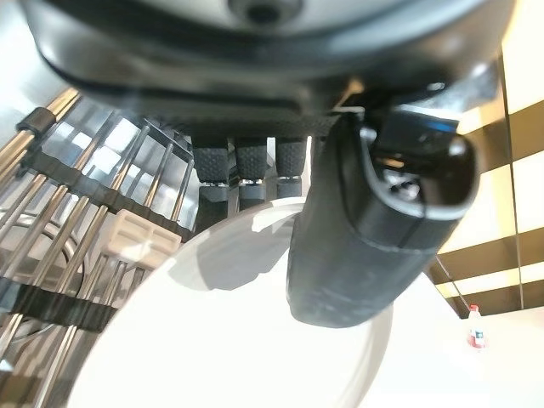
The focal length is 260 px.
**Is the point at column 444, row 134 more in the foreground than the point at column 76, row 186?
A: No
B: Yes**
B

**what is distance of the point at column 255, row 263 to the camera
A: 12.0 centimeters
B: 48.3 centimeters
C: 24.1 centimeters
D: 6.0 centimeters**
A

**Work out how far the point at column 177, row 320 is from the camera's viewpoint.
A: 5.7 centimeters
B: 10.8 centimeters
C: 20.7 centimeters**
B

**Estimate, in the real 3D scene, the distance from the point at column 177, row 320 to the point at column 235, row 125.
A: 8.2 centimeters
B: 4.4 centimeters**
A

**how much further is the point at column 267, row 204 than the point at column 235, row 125 from the cam
A: 0.4 centimeters
B: 1.4 centimeters
C: 2.7 centimeters
D: 0.7 centimeters**
C

